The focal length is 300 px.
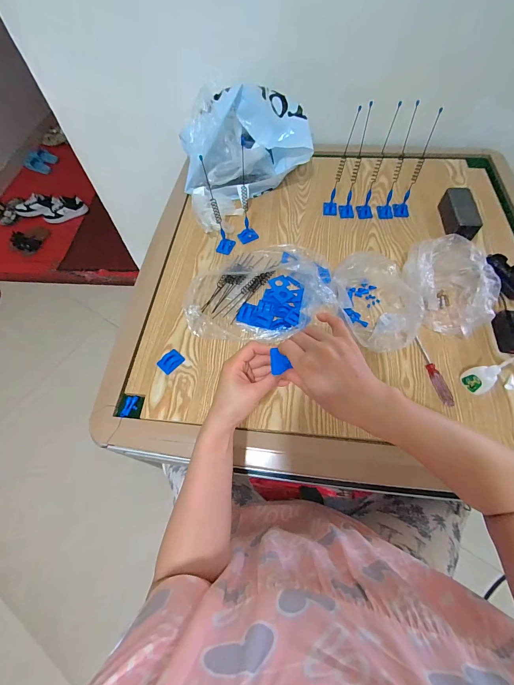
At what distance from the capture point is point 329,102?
1.058 m

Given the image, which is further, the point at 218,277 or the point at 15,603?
the point at 15,603

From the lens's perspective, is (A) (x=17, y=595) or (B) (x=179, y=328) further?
(A) (x=17, y=595)

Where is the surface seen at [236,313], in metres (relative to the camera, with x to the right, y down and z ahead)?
(-0.043, -0.061, 0.618)

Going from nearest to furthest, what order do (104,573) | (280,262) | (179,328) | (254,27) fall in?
(179,328) < (280,262) < (254,27) < (104,573)

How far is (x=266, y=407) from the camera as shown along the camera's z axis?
1.734ft

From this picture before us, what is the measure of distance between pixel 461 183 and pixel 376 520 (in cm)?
86.5

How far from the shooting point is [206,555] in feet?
1.170

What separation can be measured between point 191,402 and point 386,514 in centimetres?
45.6

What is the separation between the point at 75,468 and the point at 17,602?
492 mm

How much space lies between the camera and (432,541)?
0.556 meters

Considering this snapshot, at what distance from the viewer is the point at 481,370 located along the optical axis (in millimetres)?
493

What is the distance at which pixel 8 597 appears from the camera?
1122 mm

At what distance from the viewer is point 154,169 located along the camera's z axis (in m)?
1.167

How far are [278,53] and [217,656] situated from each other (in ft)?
4.685

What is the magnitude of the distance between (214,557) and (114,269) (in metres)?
1.816

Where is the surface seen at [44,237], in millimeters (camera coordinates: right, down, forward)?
(-1457, -720, 2043)

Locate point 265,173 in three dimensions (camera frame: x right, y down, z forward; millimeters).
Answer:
(23, -451, 796)

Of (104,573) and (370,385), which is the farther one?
(104,573)

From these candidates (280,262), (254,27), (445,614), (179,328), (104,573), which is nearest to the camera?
(445,614)

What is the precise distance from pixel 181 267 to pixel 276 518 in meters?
0.564

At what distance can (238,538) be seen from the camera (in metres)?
0.514

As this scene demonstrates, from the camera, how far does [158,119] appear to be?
1.063 metres
